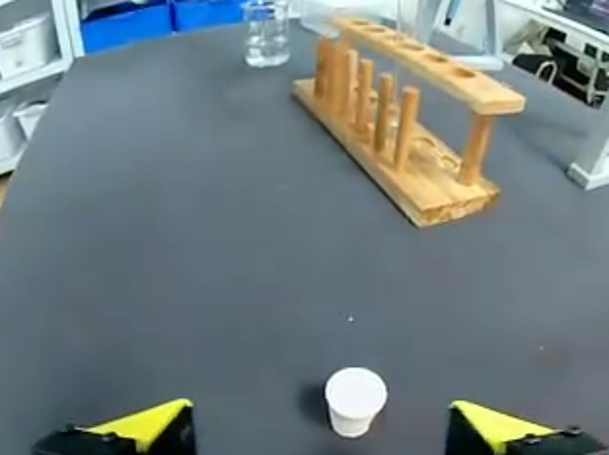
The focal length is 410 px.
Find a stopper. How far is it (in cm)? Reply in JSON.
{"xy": [357, 397], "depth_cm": 14.5}
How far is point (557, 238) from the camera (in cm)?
25.1
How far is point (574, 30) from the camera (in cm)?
145.3
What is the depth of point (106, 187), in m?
0.288
